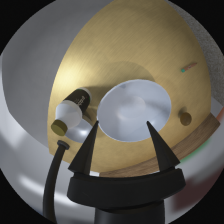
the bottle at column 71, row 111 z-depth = 5.0 inches
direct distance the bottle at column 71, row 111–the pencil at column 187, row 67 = 13.1 inches
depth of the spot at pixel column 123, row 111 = 9.4 inches
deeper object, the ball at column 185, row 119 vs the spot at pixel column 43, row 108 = the spot at pixel column 43, row 108
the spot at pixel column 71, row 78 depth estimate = 7.3 inches
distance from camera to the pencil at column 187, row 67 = 5.1 inches
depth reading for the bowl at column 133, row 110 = 9.2 inches
